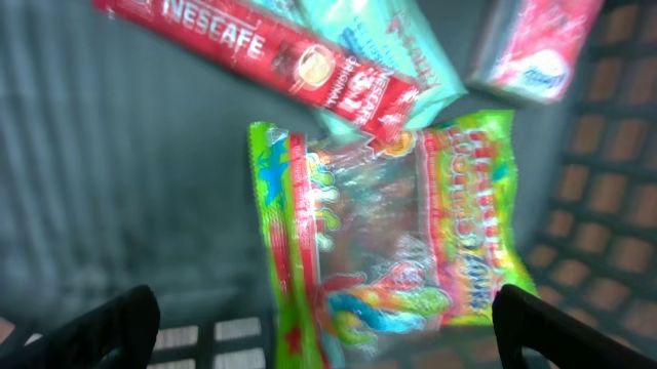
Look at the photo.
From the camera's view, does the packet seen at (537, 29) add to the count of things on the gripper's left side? no
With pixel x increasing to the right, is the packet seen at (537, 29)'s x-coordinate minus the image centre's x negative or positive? positive
